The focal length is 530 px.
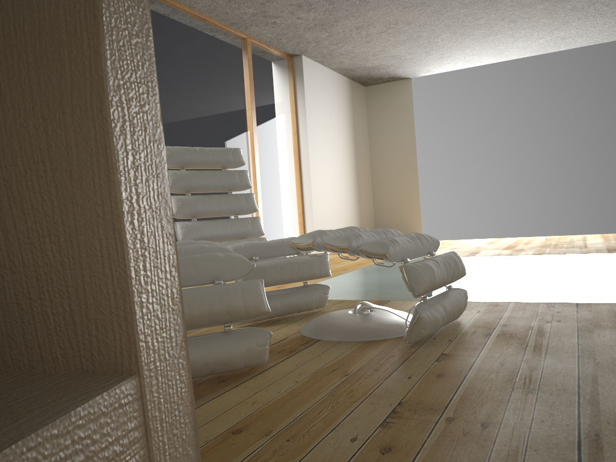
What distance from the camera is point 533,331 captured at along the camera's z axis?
6.70ft

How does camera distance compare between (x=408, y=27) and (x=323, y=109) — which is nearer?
(x=408, y=27)

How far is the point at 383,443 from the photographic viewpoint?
116 cm

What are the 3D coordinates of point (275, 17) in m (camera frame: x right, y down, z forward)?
(-0.31, -1.92, 5.20)

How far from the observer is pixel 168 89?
452 cm

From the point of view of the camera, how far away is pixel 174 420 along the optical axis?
10.5 inches

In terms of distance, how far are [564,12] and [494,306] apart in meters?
4.35

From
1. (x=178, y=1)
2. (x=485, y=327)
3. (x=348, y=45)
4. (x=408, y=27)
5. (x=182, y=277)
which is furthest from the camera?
(x=348, y=45)

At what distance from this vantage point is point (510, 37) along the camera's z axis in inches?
250

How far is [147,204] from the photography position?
0.84ft

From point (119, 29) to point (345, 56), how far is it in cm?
672

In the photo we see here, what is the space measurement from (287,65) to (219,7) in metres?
1.66

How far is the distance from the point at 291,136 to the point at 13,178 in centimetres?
623

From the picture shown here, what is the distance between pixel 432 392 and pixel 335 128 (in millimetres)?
5987

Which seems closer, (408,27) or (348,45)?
(408,27)

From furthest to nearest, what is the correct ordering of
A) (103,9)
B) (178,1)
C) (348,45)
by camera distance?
(348,45), (178,1), (103,9)

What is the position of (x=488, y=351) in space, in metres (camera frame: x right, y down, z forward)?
(0.61, 0.46, 1.81)

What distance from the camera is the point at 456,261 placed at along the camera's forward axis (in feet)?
7.36

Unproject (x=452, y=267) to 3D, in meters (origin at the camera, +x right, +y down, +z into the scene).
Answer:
(0.59, 0.22, 2.18)

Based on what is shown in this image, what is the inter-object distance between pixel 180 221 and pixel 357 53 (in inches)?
130

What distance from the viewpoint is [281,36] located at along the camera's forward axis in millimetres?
5763

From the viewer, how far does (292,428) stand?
1.27 m

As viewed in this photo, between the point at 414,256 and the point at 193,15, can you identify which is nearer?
the point at 414,256
